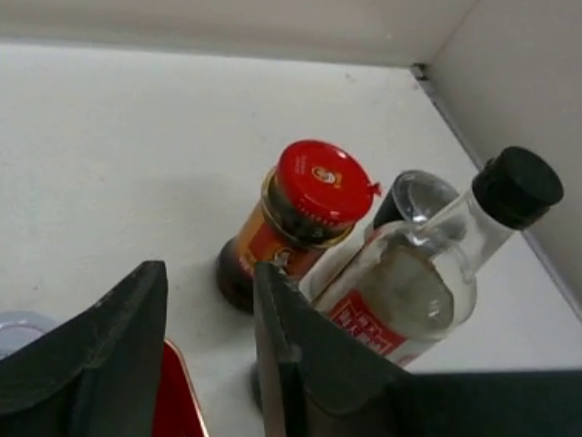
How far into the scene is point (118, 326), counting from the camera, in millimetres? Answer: Its depth is about 95 millimetres.
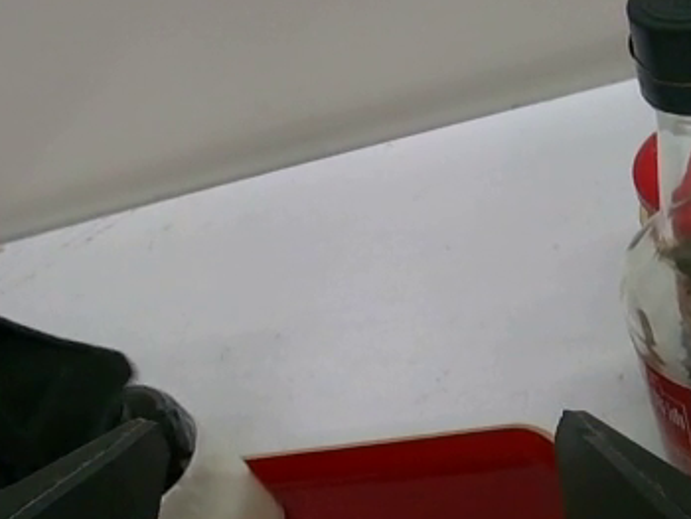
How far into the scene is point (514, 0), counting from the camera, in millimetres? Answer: Its depth is about 577 millimetres.
